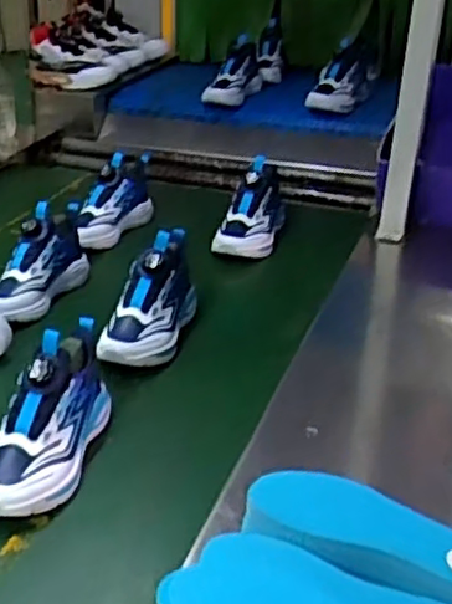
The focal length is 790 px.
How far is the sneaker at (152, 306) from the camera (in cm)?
104.4
